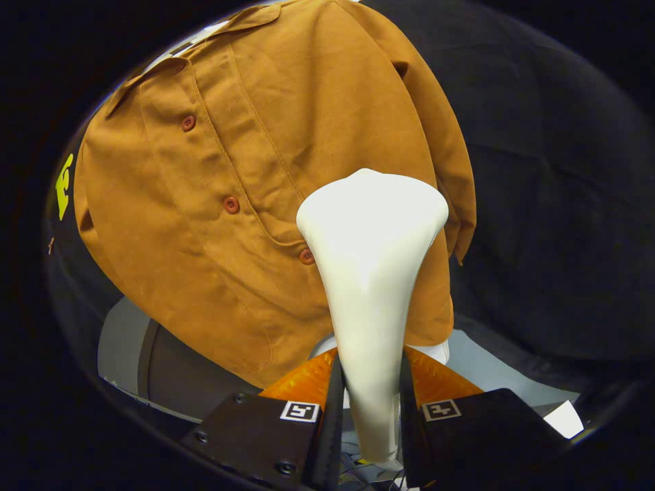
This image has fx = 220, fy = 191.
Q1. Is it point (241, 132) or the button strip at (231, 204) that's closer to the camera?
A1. Pretty sure it's point (241, 132).

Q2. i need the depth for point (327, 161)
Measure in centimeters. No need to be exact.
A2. Approximately 17 centimeters.

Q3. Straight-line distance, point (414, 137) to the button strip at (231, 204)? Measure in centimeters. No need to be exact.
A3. Roughly 17 centimeters.

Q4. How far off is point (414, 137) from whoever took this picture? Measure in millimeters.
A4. Approximately 164 millimeters.

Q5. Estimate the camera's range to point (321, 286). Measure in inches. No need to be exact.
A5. Somewhere near 8 inches.

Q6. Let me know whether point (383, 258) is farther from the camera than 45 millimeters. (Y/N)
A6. Y.

